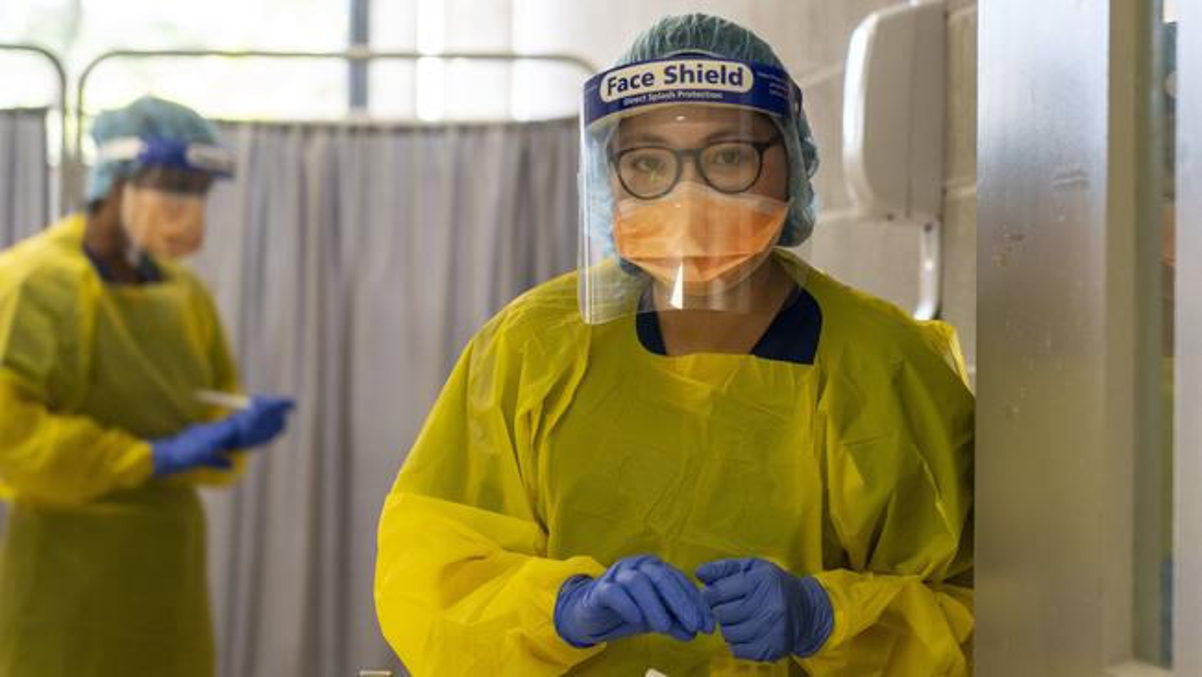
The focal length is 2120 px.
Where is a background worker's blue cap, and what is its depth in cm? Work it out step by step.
Position in the image: (152, 143)
Endpoints: (97, 150), (215, 135)
Size in the image = sqrt((215 - 97)^2 + (150 - 135)^2) = 119 px
True size: about 20.1 cm
Depth = focal length * true size / size in the image = 2120 * 20.1 / 119 = 358.1 cm
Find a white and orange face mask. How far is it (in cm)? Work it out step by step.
Position in the image: (699, 235)
Endpoints: (614, 239), (779, 233)
Size in the image = sqrt((779 - 614)^2 + (239 - 233)^2) = 165 px
True size: about 13.3 cm
Depth = focal length * true size / size in the image = 2120 * 13.3 / 165 = 170.9 cm
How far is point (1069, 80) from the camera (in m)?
1.415
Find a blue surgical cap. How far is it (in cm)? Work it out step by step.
Position in the image: (740, 50)
Endpoints: (677, 17), (814, 217)
Size in the image = sqrt((814 - 677)^2 + (217 - 17)^2) = 242 px
True size: about 20.3 cm
Depth = focal length * true size / size in the image = 2120 * 20.3 / 242 = 177.8 cm
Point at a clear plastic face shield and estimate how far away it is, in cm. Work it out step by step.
Position in the image: (681, 184)
Endpoints: (640, 311), (722, 60)
Size in the image = sqrt((722 - 640)^2 + (311 - 60)^2) = 264 px
True size: about 21.4 cm
Depth = focal length * true size / size in the image = 2120 * 21.4 / 264 = 171.8 cm
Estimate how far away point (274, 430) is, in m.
3.640
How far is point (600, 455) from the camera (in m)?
1.773
